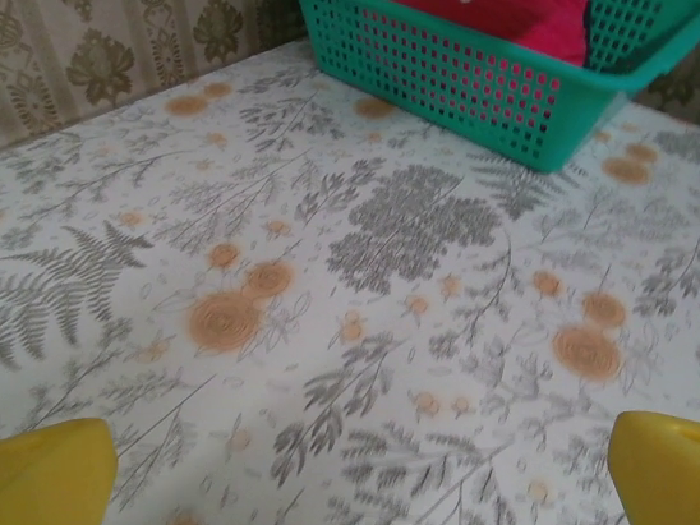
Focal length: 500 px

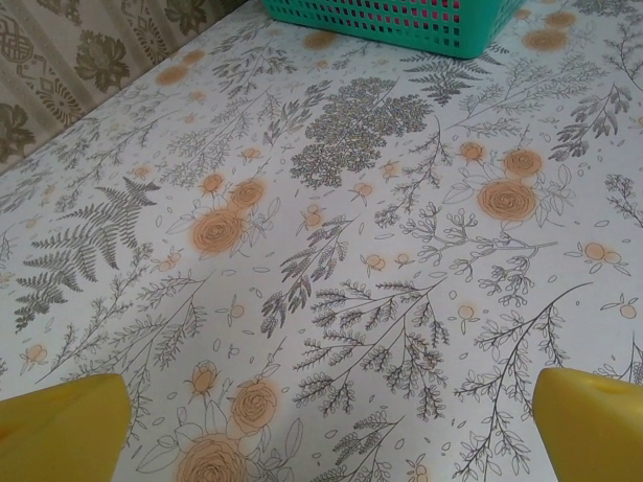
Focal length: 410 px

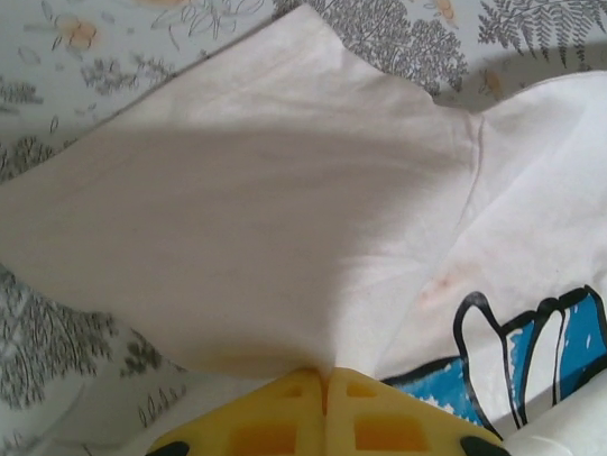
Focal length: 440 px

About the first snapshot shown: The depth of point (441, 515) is 23 cm.
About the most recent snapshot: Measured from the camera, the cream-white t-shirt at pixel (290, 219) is 20 cm away.
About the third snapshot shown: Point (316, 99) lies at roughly 23 cm from the camera.
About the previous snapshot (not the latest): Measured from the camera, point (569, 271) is 25 cm away.
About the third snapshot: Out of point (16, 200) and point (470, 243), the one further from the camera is point (470, 243).
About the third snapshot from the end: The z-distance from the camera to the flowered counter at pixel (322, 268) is 34 cm.
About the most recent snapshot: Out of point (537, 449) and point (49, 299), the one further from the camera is point (537, 449).
